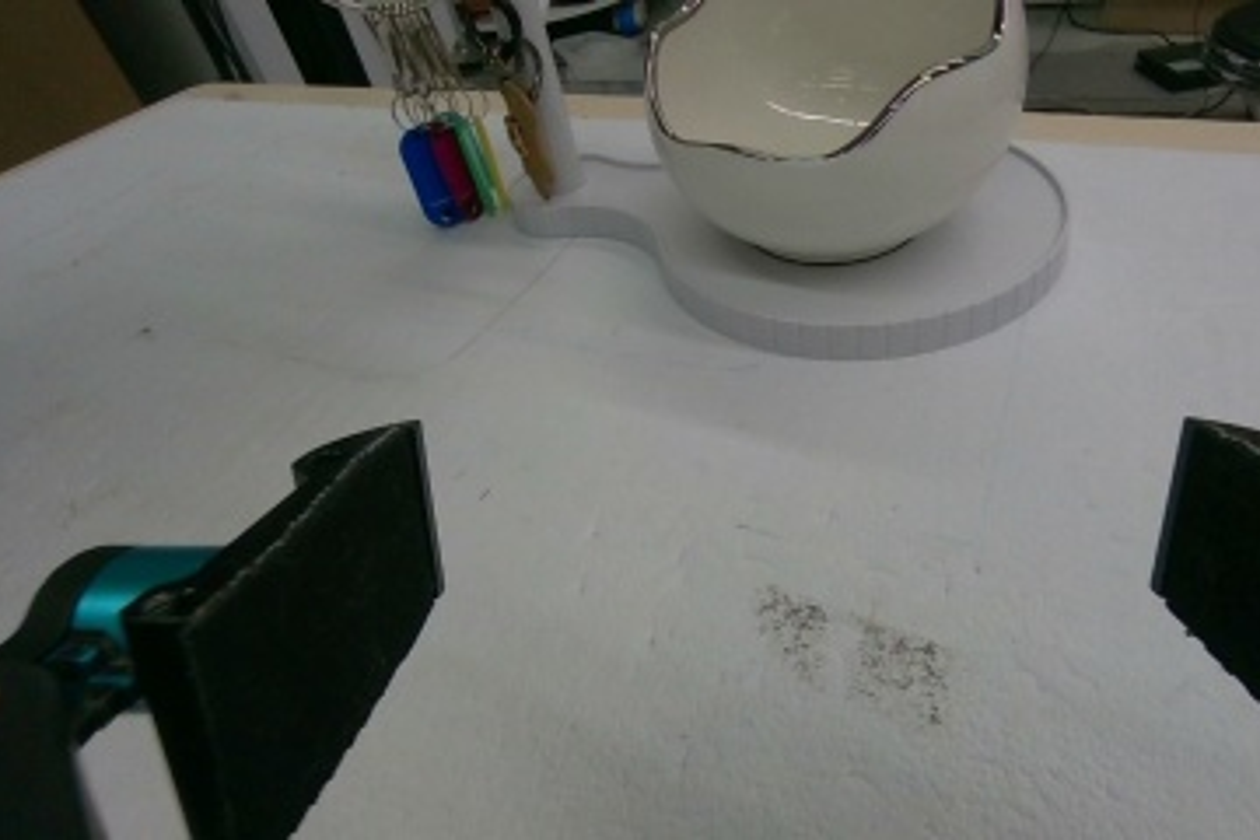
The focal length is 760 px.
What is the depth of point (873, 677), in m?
0.183
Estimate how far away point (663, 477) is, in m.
0.239
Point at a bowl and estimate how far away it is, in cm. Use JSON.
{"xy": [834, 106], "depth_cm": 31.7}
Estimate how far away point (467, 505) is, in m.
0.241
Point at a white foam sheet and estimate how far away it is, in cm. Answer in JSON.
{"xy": [799, 624], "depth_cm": 19.6}
